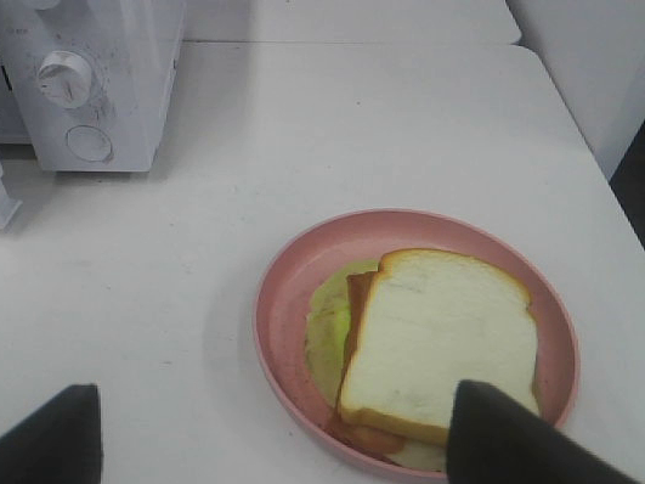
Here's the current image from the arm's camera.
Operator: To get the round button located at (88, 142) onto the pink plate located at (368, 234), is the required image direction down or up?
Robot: down
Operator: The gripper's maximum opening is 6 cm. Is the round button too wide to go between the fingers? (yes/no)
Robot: no
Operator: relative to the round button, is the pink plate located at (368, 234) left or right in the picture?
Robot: right
